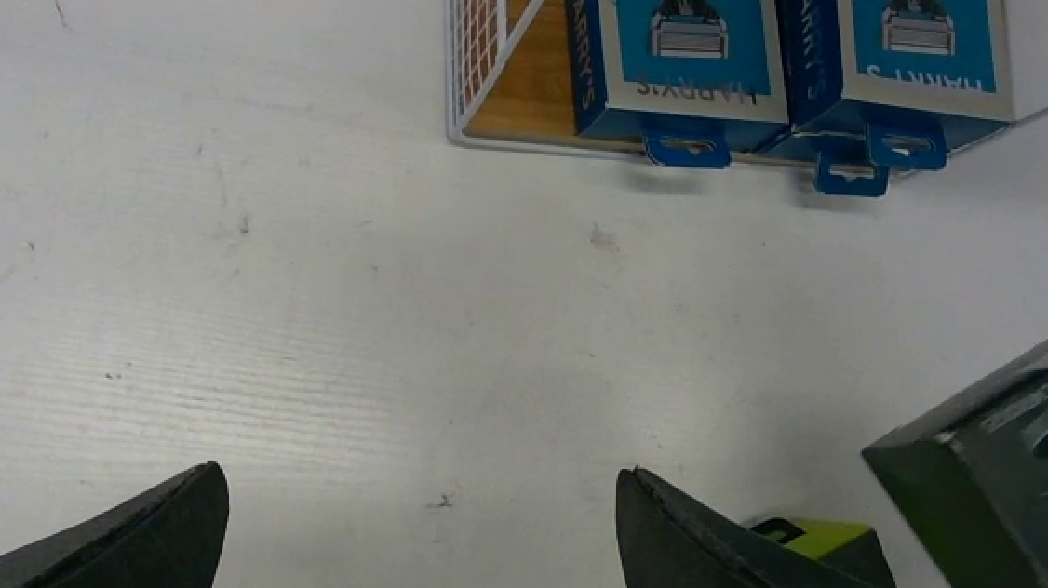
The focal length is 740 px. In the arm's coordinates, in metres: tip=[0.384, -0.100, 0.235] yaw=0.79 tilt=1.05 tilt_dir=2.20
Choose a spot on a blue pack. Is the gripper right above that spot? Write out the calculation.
Blue pack: pixel (672, 25)
Where the gripper would land: (322, 490)
Gap right in the picture ≈ 0.166 m
Gap up in the picture ≈ 0.240 m
Picture right, in the arm's axes = (cos(yaw), sin(yaw)) = (cos(0.79), sin(0.79)) = (0.704, 0.710)
Picture up, in the arm's axes = (-sin(yaw), cos(yaw)) = (-0.710, 0.704)
Move = gap right × picture right + gap up × picture up = 0.166 × (0.704, 0.710) + 0.240 × (-0.710, 0.704) = (-0.054, 0.287) m
New position = tip + move = (0.384, -0.100) + (-0.054, 0.287) = (0.330, 0.187) m
Length of the move = √((-0.054)² + 0.287²) = 0.292 m
Lined up (within 0.02 m)? 0.292 ≥ 0.02, so no
